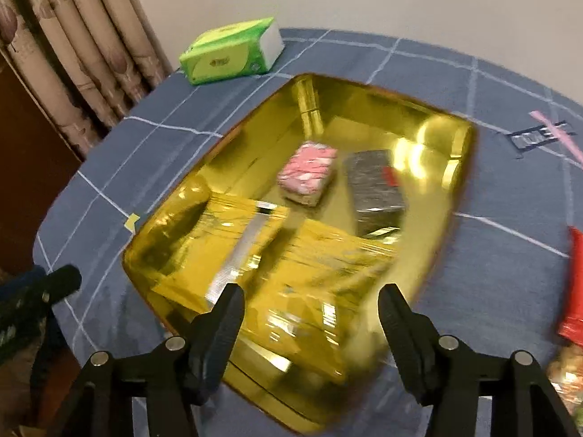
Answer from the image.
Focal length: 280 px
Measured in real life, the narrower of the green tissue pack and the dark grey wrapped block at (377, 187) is the dark grey wrapped block.
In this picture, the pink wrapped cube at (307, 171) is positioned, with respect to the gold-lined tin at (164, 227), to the right.
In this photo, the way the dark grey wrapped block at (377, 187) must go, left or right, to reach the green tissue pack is left.
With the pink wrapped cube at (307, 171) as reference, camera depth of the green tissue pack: farther.
